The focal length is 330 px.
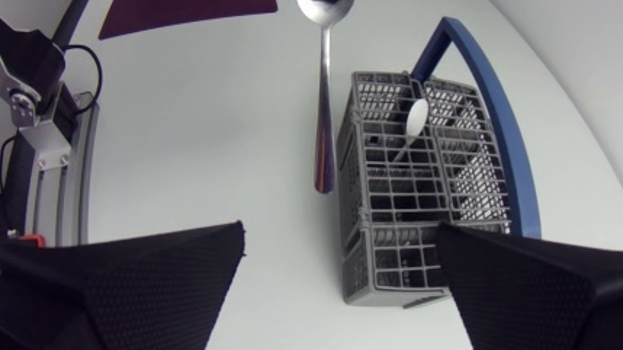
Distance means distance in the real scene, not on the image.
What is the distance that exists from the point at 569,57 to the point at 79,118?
35.41 inches

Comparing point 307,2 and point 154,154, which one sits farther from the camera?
point 154,154

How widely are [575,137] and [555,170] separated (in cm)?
13.1

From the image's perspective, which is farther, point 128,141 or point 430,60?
point 128,141

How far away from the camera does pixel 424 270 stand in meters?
0.24

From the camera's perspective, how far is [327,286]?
33.7 centimetres

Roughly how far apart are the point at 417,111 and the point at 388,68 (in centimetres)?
26.1

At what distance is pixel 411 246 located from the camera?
0.806ft

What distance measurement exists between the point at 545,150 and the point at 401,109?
1.108 feet

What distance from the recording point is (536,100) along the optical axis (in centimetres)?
51.7

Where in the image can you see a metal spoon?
[321,92]

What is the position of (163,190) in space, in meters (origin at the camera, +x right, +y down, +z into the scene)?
(-0.177, 0.022, 0.367)

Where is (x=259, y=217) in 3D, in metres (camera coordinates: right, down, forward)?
(-0.059, 0.047, 0.366)

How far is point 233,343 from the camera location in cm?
29.7

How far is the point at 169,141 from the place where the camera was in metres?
0.40

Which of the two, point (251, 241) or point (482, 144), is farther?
point (251, 241)

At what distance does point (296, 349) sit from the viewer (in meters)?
0.30

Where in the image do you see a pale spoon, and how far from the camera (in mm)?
(414,119), 277 mm

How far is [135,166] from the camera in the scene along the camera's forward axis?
37.7cm
